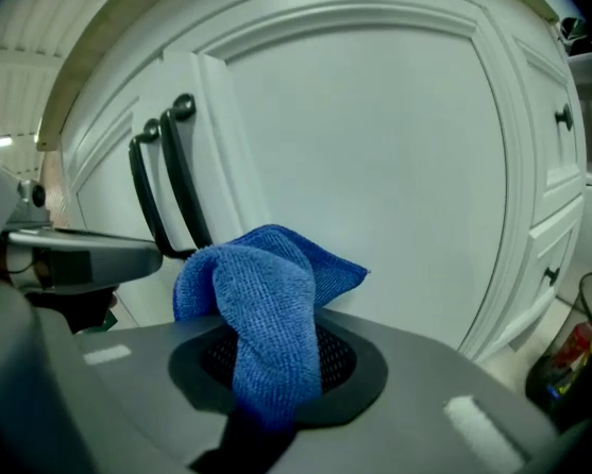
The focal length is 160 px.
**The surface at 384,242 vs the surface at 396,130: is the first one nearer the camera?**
no

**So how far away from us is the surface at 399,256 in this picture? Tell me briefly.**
10.6 cm, roughly.

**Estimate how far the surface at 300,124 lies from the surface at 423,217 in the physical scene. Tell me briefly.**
About 9.8 cm.

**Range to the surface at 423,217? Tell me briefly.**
Somewhere near 9.3 cm.

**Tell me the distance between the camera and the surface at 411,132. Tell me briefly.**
7.4 cm from the camera.

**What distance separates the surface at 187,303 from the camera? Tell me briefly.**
It's about 7.8 cm away.

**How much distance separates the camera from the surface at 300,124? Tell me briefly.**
Around 8.0 cm.

